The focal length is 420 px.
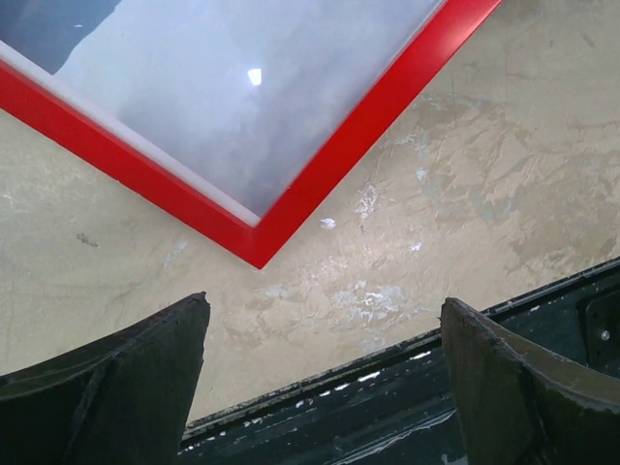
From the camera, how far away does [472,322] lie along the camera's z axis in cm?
11.2

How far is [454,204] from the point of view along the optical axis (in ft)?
1.006

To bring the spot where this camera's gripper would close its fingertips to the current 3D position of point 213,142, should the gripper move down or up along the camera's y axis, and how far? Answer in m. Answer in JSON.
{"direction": "up", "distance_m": 0.081}

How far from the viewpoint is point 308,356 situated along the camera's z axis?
30.3 centimetres

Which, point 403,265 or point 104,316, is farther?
point 403,265

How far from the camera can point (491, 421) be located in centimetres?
9.4

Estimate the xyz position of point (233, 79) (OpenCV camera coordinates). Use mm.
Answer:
(-46, -93, 259)

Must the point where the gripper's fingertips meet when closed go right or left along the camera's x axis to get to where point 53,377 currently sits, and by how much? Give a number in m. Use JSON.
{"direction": "left", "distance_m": 0.053}

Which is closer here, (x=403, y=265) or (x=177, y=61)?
(x=177, y=61)

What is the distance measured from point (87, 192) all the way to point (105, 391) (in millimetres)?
197

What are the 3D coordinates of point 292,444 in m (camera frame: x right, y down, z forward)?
(-0.013, 0.161, 0.316)

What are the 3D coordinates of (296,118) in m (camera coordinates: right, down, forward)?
(-0.008, -0.073, 0.270)

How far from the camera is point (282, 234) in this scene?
0.846 ft

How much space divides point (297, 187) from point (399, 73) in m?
0.085

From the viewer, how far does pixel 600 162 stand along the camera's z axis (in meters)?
0.329

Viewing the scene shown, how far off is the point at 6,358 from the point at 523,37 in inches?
15.92

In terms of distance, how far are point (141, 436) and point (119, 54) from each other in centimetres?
21.6

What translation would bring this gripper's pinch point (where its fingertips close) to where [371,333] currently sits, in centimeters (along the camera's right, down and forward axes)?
(4.1, 5.1, 16.3)

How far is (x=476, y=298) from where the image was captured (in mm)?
326

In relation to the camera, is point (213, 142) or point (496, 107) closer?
point (213, 142)

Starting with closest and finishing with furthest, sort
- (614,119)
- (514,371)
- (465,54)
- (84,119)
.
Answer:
1. (514,371)
2. (84,119)
3. (465,54)
4. (614,119)

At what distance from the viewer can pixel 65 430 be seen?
0.244ft

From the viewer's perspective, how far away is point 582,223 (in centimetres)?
33.6

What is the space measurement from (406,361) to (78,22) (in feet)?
1.015

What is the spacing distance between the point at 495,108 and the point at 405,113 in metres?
0.074

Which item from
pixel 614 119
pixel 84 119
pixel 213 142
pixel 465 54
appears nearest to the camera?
pixel 84 119

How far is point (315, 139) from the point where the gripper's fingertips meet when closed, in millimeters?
153
